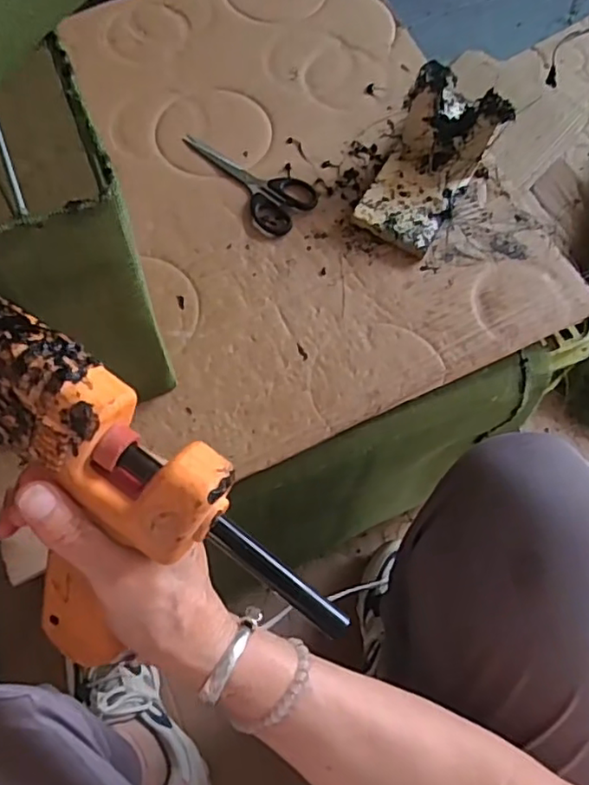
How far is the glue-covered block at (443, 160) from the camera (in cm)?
56.8
